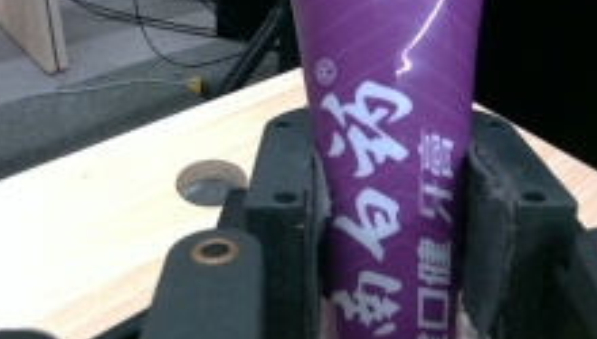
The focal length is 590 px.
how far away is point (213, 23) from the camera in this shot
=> 1.96 m
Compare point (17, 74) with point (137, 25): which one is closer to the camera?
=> point (17, 74)
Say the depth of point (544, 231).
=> 0.07 m
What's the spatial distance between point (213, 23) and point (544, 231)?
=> 1.98 m
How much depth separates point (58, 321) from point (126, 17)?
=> 1.63 m
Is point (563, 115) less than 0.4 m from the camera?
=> no
